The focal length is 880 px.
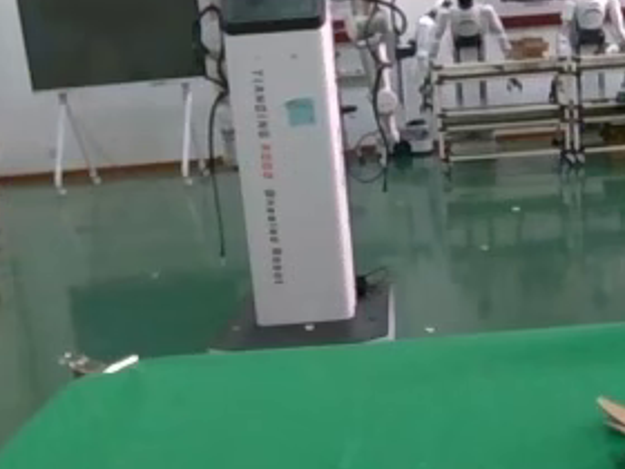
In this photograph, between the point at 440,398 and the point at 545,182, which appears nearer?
the point at 440,398

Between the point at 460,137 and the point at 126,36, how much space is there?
257.8cm

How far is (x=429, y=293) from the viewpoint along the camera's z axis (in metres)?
3.562

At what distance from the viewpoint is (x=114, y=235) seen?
521.7cm

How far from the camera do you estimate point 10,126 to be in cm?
730.1

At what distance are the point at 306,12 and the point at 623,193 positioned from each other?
2.695 m

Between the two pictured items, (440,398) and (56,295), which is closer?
(440,398)

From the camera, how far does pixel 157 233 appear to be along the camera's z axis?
5.192m

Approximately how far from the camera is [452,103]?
6.039 metres

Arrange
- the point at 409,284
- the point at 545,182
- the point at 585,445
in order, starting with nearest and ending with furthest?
the point at 585,445 < the point at 409,284 < the point at 545,182

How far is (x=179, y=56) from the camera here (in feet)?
21.781

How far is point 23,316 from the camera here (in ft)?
13.220

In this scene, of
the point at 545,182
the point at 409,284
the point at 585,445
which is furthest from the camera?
the point at 545,182

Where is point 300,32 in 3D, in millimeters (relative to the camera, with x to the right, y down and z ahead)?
(-32, -637, 2825)

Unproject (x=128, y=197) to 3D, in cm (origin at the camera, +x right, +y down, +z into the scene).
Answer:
(-124.2, -24.6, 617.1)

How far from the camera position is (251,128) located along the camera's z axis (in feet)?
9.473

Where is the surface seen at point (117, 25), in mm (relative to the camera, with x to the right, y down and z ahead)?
(-1408, -1519, 6650)

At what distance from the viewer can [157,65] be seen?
6663mm

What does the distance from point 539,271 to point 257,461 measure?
317.8 cm

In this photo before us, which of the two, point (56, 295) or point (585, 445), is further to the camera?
point (56, 295)

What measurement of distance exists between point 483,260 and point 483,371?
3.151 m

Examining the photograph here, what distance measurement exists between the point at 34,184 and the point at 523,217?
4.066 metres

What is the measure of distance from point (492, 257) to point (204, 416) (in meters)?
3.279
